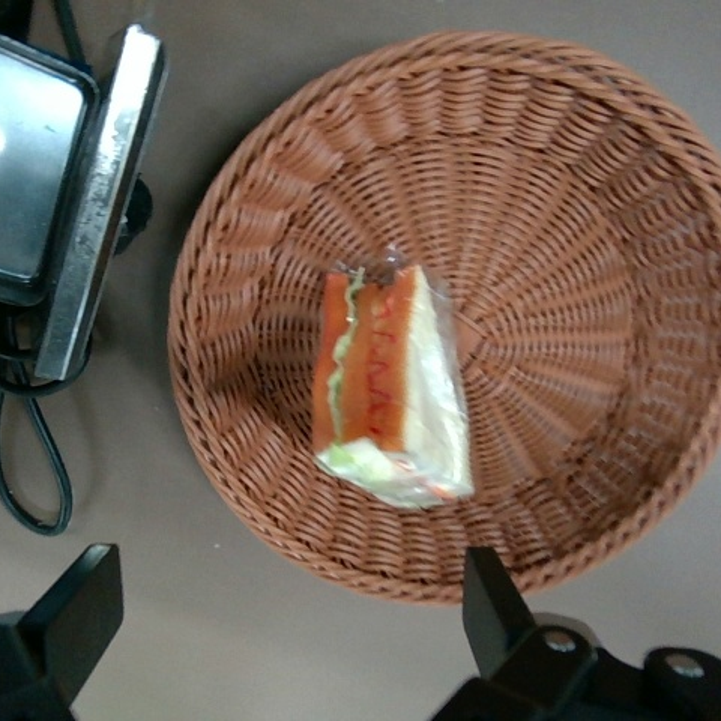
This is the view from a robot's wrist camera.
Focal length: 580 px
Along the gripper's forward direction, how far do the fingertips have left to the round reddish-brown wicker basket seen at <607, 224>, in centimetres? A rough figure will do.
17 cm from the fingertips.

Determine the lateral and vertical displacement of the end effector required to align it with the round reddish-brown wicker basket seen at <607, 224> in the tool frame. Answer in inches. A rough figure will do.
Go 6 in to the right and 4 in up.

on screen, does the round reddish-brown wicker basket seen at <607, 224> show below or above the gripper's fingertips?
In the photo, the round reddish-brown wicker basket seen at <607, 224> is above the gripper's fingertips.

